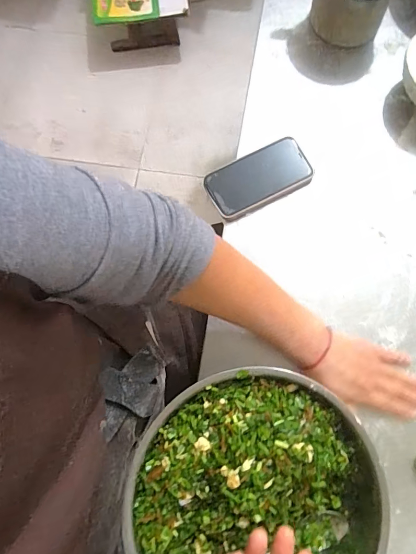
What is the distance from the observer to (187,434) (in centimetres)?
37.1

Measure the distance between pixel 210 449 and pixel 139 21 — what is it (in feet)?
4.949

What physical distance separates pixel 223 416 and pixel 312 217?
29.0cm

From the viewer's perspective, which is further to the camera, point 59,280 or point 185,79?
point 185,79

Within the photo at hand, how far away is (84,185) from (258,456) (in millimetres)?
286

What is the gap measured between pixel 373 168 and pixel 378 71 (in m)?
0.178

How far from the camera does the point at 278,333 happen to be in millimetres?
375

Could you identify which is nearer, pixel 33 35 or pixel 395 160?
pixel 395 160

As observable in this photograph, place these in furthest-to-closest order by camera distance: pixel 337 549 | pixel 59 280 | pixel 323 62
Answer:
pixel 323 62
pixel 337 549
pixel 59 280

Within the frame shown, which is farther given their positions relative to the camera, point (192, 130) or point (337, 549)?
point (192, 130)

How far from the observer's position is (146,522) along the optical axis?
36.4 cm

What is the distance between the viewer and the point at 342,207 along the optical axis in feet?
1.582

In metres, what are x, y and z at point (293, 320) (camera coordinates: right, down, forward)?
(0.094, 0.046, 0.370)

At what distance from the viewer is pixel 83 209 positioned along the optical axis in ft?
0.777

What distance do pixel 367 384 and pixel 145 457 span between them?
263 mm

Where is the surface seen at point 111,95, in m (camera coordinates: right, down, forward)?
(-0.406, -0.791, 1.594)

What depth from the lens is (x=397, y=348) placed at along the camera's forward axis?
0.428 metres

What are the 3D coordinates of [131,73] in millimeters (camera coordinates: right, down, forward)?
(-312, -864, 1535)

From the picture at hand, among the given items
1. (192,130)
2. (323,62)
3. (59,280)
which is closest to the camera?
(59,280)

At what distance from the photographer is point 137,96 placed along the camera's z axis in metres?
1.585

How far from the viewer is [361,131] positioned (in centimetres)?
51.3

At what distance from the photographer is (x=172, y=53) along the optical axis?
1504 millimetres

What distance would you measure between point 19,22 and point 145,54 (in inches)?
22.50
